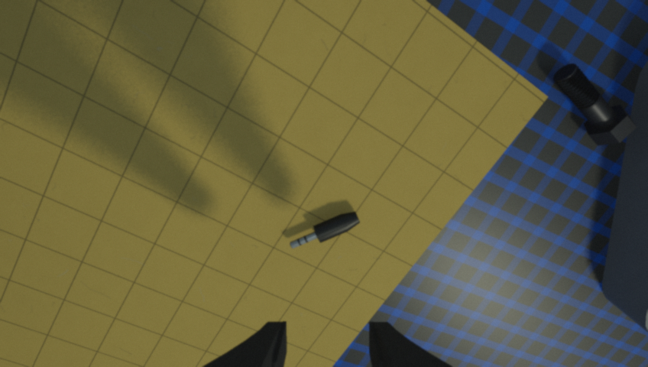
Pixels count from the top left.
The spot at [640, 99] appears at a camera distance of 0.168 metres.
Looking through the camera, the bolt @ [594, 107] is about 0.158 metres away.
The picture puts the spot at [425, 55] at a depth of 0.153 metres.
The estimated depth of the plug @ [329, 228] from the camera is 0.170 metres.
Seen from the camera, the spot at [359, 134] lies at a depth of 0.163 metres.
